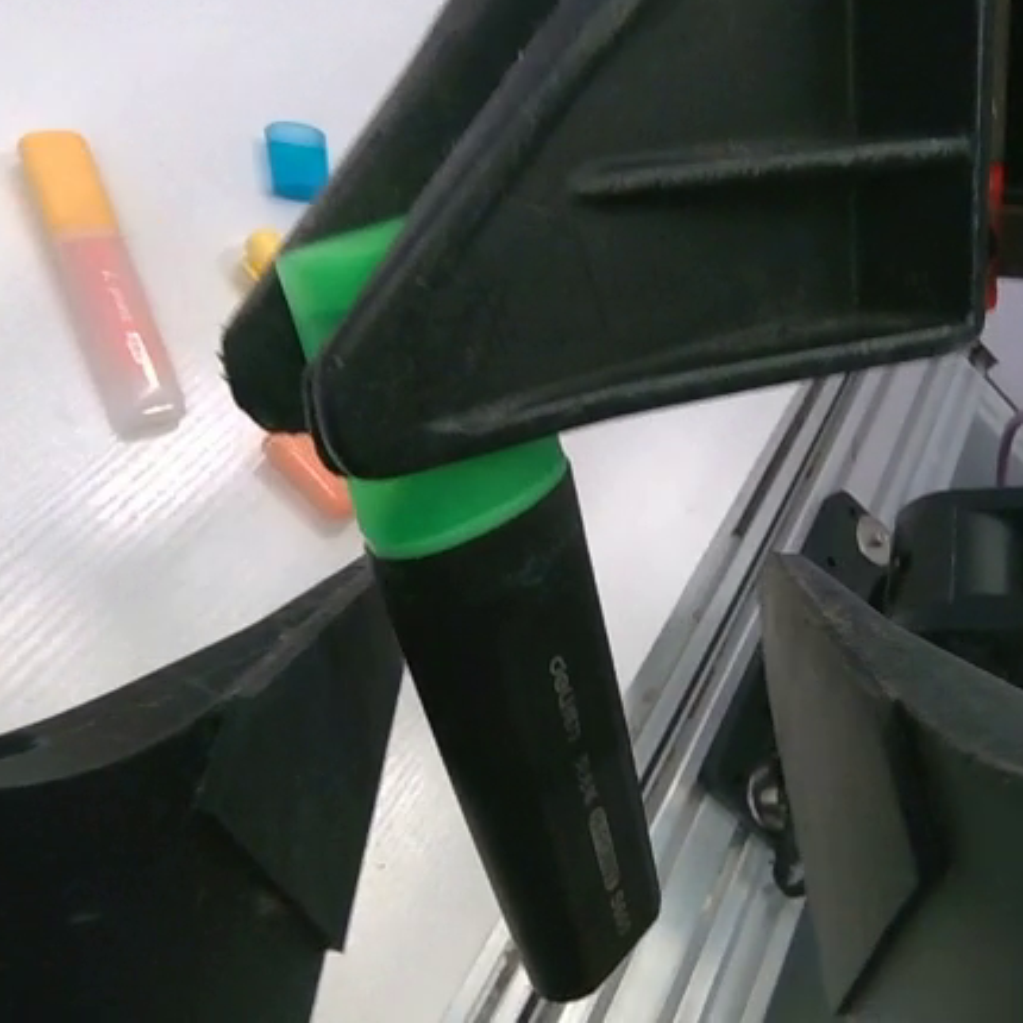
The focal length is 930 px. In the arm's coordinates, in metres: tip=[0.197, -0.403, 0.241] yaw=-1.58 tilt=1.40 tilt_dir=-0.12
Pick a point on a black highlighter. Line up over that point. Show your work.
Black highlighter: at (534, 760)
Going straight down, the gripper lands at: (244, 770)
Error right in the picture ≈ -0.017 m (measured parallel to the ground, though from here the point appears right of the landing spot)
Error up in the picture ≈ -0.034 m
Picture right, in the arm's axes = (cos(yaw), sin(yaw)) = (cos(-1.58), sin(-1.58)) = (-0.009, -1.000)
Picture up, in the arm's axes = (-sin(yaw), cos(yaw)) = (1.000, -0.009)
Move = error right × picture right + error up × picture up = -0.017 × (-0.009, -1.000) + (-0.034) × (1.000, -0.009) = (-0.034, 0.017) m
New position = tip + move = (0.197, -0.403) + (-0.034, 0.017) = (0.163, -0.386) m
Length of the move = √((-0.034)² + 0.017²) = 0.038 m
Lined up already (within 0.02 m)? 0.038 ≥ 0.02, so no
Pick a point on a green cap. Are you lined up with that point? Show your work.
Green cap: at (438, 486)
Going straight down, the gripper lands at: (244, 770)
Error right in the picture ≈ -0.040 m (measured parallel to the ground, though from here the point appears right of the landing spot)
Error up in the picture ≈ -0.011 m (measured parallel to the ground, though from here the point appears above the landing spot)
Picture right, in the arm's axes = (cos(yaw), sin(yaw)) = (cos(-1.58), sin(-1.58)) = (-0.009, -1.000)
Picture up, in the arm's axes = (-sin(yaw), cos(yaw)) = (1.000, -0.009)
Move = error right × picture right + error up × picture up = -0.040 × (-0.009, -1.000) + (-0.011) × (1.000, -0.009) = (-0.011, 0.040) m
New position = tip + move = (0.197, -0.403) + (-0.011, 0.040) = (0.186, -0.363) m
Length of the move = √((-0.011)² + 0.040²) = 0.041 m
Lined up (within 0.02 m)? 0.041 ≥ 0.02, so no
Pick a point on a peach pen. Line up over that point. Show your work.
Peach pen: at (101, 277)
Going straight down, the gripper lands at: (244, 770)
Error right in the picture ≈ -0.085 m
Error up in the picture ≈ 0.161 m
Picture right, in the arm's axes = (cos(yaw), sin(yaw)) = (cos(-1.58), sin(-1.58)) = (-0.009, -1.000)
Picture up, in the arm's axes = (-sin(yaw), cos(yaw)) = (1.000, -0.009)
Move = error right × picture right + error up × picture up = -0.085 × (-0.009, -1.000) + 0.161 × (1.000, -0.009) = (0.162, 0.084) m
New position = tip + move = (0.197, -0.403) + (0.162, 0.084) = (0.359, -0.319) m
Length of the move = √(0.162² + 0.084²) = 0.182 m
Lined up already (within 0.02 m)? 0.182 ≥ 0.02, so no
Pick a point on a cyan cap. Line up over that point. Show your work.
Cyan cap: at (296, 155)
Going straight down, the gripper lands at: (244, 770)
Error right in the picture ≈ -0.028 m (measured parallel to the ground, though from here the point appears right of the landing spot)
Error up in the picture ≈ 0.252 m
Picture right, in the arm's axes = (cos(yaw), sin(yaw)) = (cos(-1.58), sin(-1.58)) = (-0.009, -1.000)
Picture up, in the arm's axes = (-sin(yaw), cos(yaw)) = (1.000, -0.009)
Move = error right × picture right + error up × picture up = -0.028 × (-0.009, -1.000) + 0.252 × (1.000, -0.009) = (0.252, 0.026) m
New position = tip + move = (0.197, -0.403) + (0.252, 0.026) = (0.449, -0.377) m
Length of the move = √(0.252² + 0.026²) = 0.253 m
Lined up already (within 0.02 m)? 0.253 ≥ 0.02, so no
